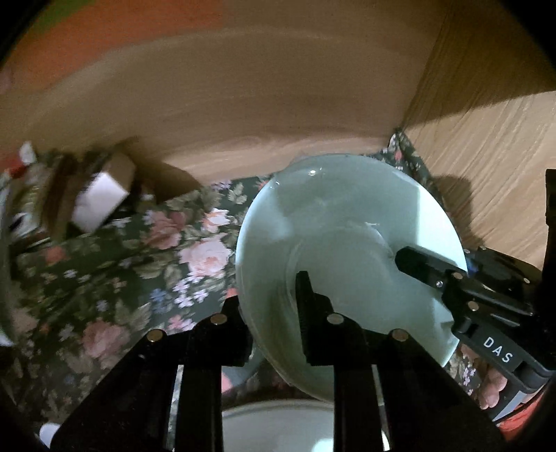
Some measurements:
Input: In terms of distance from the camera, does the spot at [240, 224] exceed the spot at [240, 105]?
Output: yes
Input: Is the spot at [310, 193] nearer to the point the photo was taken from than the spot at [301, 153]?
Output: yes
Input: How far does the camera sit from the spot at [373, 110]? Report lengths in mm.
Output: 279 mm
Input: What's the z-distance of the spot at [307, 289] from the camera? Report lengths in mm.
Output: 98 mm
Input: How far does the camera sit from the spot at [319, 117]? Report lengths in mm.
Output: 264 mm
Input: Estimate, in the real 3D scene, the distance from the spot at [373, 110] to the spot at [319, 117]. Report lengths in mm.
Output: 100 mm
